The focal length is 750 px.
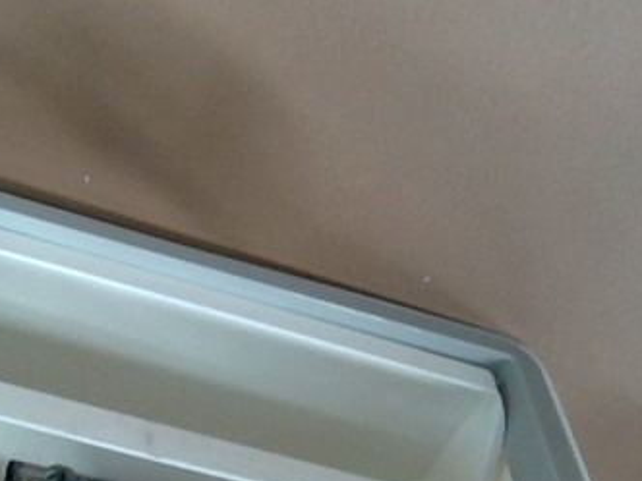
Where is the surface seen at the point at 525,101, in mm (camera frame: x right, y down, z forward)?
(60, -41, 240)

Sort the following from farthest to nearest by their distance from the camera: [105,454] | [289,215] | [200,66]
[289,215] > [200,66] > [105,454]

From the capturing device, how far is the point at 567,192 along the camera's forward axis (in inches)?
10.06

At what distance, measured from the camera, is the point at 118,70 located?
23.3cm

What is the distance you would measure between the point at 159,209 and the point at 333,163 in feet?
0.20

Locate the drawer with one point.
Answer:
(178,424)

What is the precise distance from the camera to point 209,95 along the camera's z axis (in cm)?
23.8

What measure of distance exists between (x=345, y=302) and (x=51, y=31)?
13.2 centimetres

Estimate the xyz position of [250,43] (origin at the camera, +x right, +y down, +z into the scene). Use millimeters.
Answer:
(-22, -58, 229)

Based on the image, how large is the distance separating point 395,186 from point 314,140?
32 mm

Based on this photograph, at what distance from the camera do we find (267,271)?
266mm

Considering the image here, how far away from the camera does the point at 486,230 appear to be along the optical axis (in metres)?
0.26

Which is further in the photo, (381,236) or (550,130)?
(381,236)

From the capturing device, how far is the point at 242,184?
254 mm

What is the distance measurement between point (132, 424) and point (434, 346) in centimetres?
12.1

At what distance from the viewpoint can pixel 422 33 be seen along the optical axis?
0.23m

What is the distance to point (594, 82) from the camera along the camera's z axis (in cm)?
23.6

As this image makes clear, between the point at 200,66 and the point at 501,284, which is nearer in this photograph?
the point at 200,66
